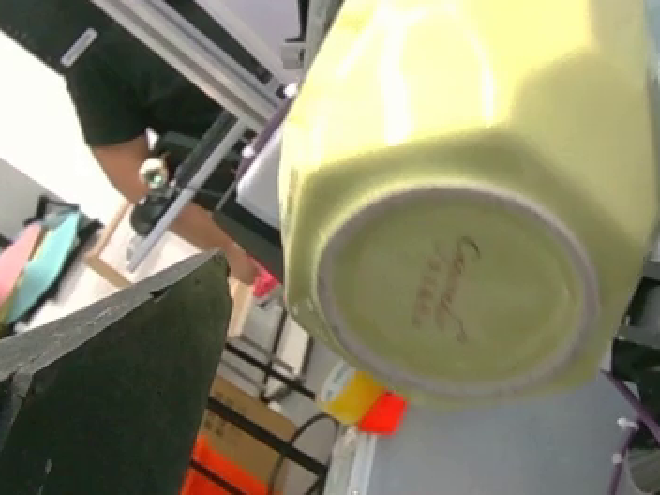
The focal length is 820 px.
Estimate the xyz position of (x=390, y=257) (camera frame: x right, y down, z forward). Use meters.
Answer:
(0.010, 0.002, 0.135)

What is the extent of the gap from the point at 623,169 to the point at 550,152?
1.7 cm

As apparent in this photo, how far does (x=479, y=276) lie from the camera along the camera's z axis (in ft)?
0.439

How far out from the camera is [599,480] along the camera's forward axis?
67.1 cm

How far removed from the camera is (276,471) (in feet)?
8.758

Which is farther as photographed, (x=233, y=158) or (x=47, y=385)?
(x=233, y=158)

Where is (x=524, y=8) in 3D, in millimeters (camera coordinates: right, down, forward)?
(36, -44, 144)

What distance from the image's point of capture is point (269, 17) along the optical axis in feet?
2.785

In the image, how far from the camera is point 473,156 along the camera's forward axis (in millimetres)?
121

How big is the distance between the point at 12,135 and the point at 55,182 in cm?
26.1

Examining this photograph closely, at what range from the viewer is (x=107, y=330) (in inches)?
4.45

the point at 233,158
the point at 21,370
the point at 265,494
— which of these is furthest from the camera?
the point at 265,494

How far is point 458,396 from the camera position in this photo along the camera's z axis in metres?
0.149

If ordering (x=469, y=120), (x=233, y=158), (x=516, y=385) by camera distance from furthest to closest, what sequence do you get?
(x=233, y=158)
(x=516, y=385)
(x=469, y=120)

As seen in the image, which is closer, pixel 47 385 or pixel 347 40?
pixel 47 385

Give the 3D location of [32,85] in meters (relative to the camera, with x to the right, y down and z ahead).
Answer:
(-1.280, -0.726, 3.851)

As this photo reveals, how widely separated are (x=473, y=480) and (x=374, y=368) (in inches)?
27.75

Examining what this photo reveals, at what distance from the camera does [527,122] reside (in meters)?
0.120

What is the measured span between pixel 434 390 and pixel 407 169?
0.151 ft

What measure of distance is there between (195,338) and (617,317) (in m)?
0.070

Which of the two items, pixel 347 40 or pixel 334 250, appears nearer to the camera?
pixel 334 250

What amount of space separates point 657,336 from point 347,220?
1.433 feet

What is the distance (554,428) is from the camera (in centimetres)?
75.8
